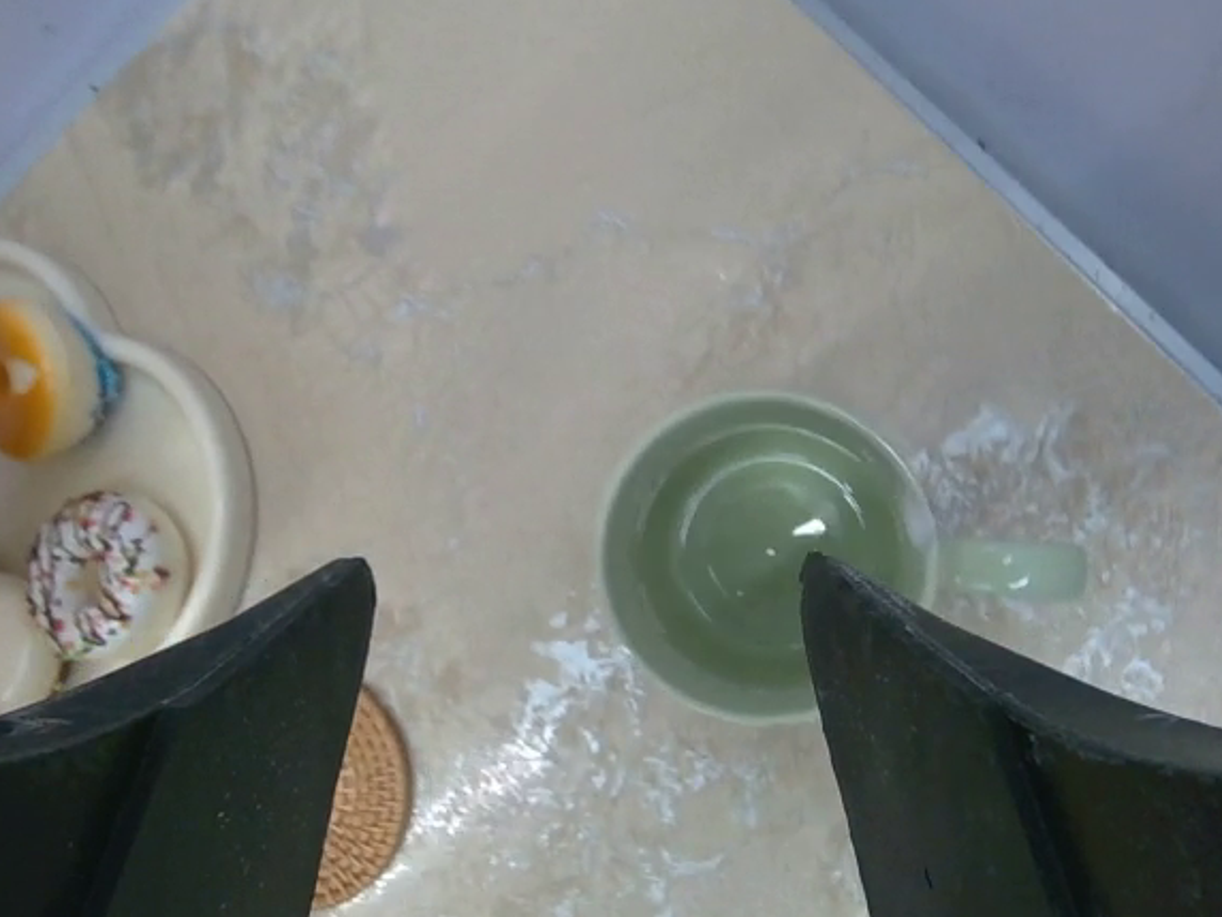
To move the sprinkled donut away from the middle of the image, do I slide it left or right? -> Left
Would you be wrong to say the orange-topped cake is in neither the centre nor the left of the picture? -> Yes
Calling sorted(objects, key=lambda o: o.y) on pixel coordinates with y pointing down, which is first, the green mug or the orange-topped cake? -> The orange-topped cake
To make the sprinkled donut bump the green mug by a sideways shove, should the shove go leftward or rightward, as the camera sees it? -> Rightward
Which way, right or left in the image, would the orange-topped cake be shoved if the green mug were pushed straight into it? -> Left
